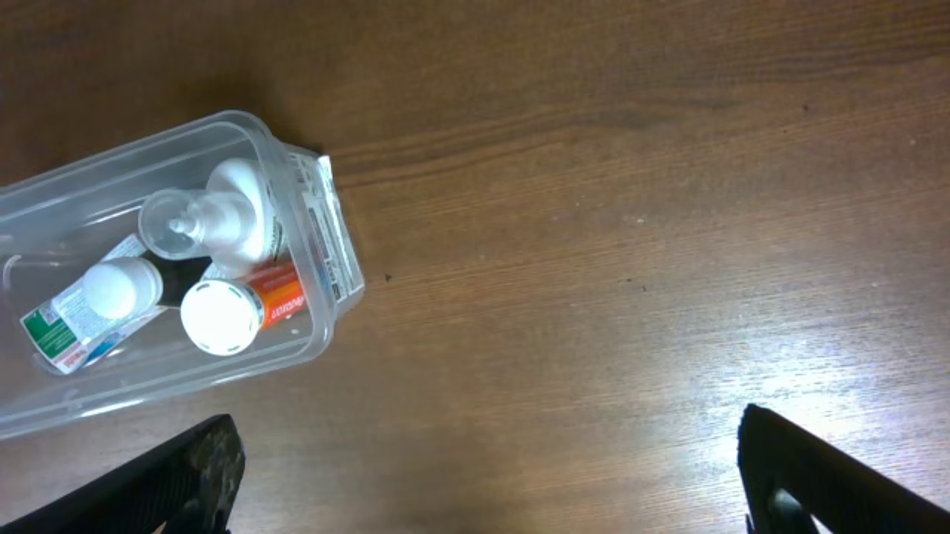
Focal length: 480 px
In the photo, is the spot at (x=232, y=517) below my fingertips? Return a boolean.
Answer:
True
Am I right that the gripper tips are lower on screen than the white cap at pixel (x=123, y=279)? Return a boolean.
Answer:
True
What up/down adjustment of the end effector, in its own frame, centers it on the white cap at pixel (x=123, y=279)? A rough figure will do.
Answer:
Down: 35 mm
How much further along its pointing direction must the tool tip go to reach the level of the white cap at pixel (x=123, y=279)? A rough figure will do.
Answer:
Approx. 142 mm
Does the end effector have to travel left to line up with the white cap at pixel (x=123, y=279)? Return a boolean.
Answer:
True
